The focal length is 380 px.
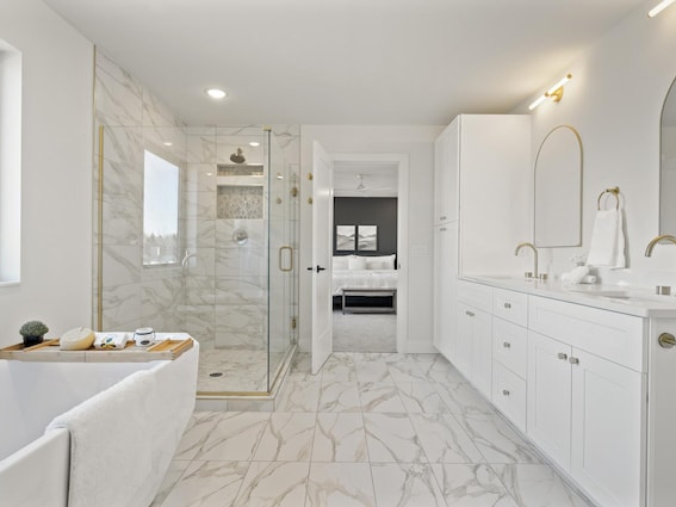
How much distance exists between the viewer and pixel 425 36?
231 cm

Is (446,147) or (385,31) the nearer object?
(385,31)

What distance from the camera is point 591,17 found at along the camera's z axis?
6.92 feet

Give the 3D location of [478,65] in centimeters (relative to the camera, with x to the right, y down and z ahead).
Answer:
(98, -131, 267)

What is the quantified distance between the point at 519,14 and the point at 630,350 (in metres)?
1.80

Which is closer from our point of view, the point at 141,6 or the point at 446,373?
the point at 141,6

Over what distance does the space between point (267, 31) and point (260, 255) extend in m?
1.63

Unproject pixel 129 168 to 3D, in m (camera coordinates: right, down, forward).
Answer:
(-1.57, -0.64, 2.86)

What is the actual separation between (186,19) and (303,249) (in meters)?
2.31

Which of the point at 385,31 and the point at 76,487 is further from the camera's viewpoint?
the point at 385,31

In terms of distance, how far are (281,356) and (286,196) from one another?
1.45 m

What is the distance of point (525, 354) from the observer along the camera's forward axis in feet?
6.72

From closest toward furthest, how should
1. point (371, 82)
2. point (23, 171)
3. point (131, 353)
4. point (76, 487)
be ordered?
point (76, 487) → point (131, 353) → point (23, 171) → point (371, 82)

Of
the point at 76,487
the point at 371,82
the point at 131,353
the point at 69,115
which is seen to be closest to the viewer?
the point at 76,487

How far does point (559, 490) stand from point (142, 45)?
337 cm

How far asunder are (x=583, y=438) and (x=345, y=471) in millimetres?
1058

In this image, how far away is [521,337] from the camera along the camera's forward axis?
6.87 ft

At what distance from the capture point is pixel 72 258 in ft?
7.47

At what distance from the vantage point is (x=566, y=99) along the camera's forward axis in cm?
268

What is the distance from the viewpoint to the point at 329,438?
7.20ft

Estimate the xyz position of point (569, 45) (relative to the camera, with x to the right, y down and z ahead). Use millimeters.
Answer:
(1443, -1295, 2406)

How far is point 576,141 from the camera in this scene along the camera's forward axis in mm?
2576

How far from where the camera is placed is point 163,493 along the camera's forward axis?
1682 millimetres
